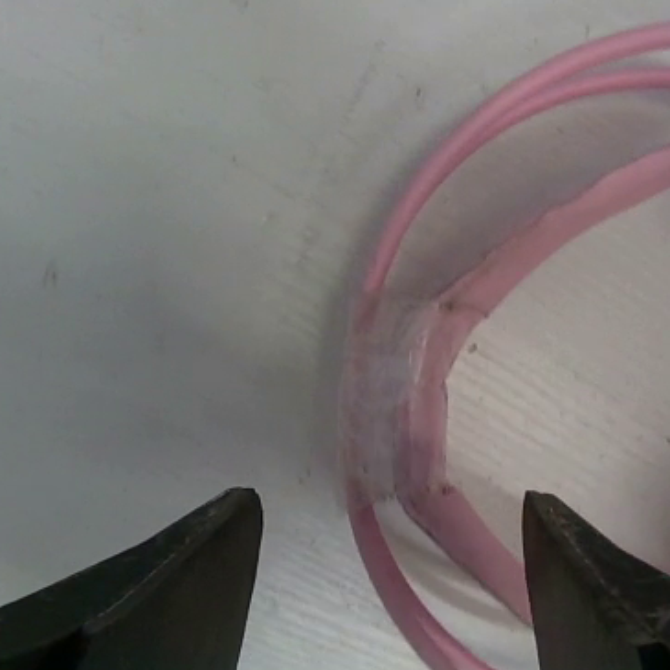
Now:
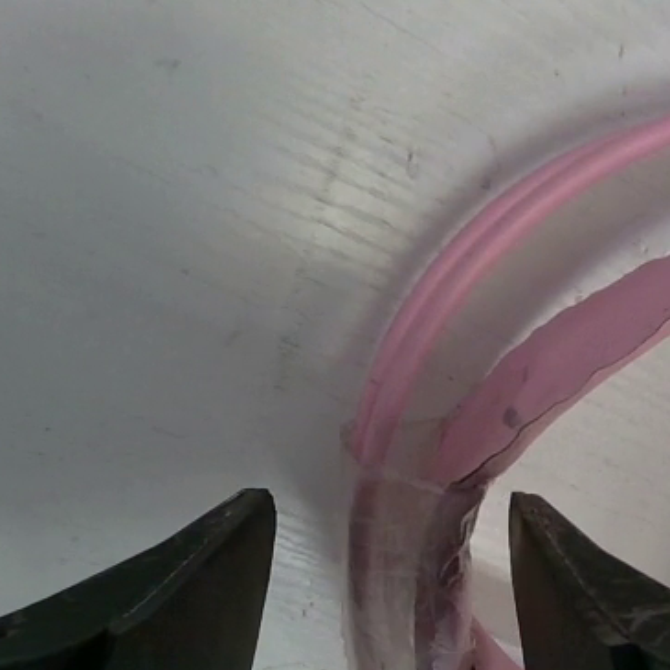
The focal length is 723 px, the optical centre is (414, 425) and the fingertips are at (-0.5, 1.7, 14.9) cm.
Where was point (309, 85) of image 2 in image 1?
[344, 28]
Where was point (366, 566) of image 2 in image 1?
[358, 375]
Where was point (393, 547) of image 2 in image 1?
[384, 356]
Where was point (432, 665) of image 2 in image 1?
[407, 470]
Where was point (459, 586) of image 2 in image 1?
[436, 413]
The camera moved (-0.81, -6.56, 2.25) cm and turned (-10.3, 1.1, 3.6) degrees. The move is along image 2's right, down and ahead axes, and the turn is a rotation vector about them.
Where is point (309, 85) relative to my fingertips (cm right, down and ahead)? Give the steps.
Same point in image 1: (344, 28)
Lens distortion: small
Corrected for the turn = (344, 28) rotated by (10.3, -1.1, -3.6) degrees = (287, -157)
Disparity in y = -157 - 85 = -242 px
Pixels from centre = -157 - 425 = -582 px
Depth = (focal length × move down - pixels from centre × move ahead) / disparity = (723 × (-6.56) - (-582) × 2.25) / (-242) = (-4742.88 - (-1309.5)) / (-242) = -3433.38 / (-242) = 14.2 cm
Right of the camera = (x - centre x) × depth / focal length = (309 - 414) × 14.2 / 723 = -2.1 cm
Down from the camera = (y - centre y) × depth / focal length = (85 - 425) × 14.2 / 723 = -6.7 cm
From the fingertips = (right, down, depth) - fingertips = (-2.1, -6.7, 14.2) - (-0.5, 1.7, 14.9) = (-1.6, -8.4, -0.7) cm
Between the fingers? no
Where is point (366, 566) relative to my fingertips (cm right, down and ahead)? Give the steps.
Same point in image 1: (358, 375)
Lens distortion: small
Corrected for the turn = (358, 375) rotated by (10.3, -1.1, -3.6) degrees = (335, 245)
Disparity in y = 245 - 566 = -321 px
Pixels from centre = 245 - 425 = -180 px
Depth = (focal length × move down - pixels from centre × move ahead) / disparity = (723 × (-6.56) - (-180) × 2.25) / (-321) = (-4742.88 - (-405)) / (-321) = -4337.88 / (-321) = 13.5 cm
Right of the camera = (x - centre x) × depth / focal length = (366 - 414) × 13.5 / 723 = -0.9 cm
Down from the camera = (y - centre y) × depth / focal length = (566 - 425) × 13.5 / 723 = 2.6 cm
From the fingertips = (right, down, depth) - fingertips = (-0.9, 2.6, 13.5) - (-0.5, 1.7, 14.9) = (-0.4, 0.9, -1.4) cm
Between the fingers? yes
